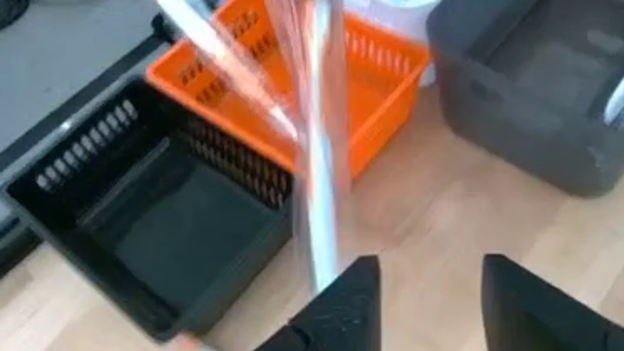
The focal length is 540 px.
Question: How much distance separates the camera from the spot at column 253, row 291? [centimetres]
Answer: 32.7

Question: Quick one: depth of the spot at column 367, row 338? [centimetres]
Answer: 7.8

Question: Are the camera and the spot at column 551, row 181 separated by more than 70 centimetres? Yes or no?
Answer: no

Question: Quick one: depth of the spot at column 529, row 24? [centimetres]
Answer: 39.0

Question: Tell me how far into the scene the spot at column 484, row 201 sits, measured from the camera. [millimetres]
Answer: 324

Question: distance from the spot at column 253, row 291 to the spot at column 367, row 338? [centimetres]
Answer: 25.7

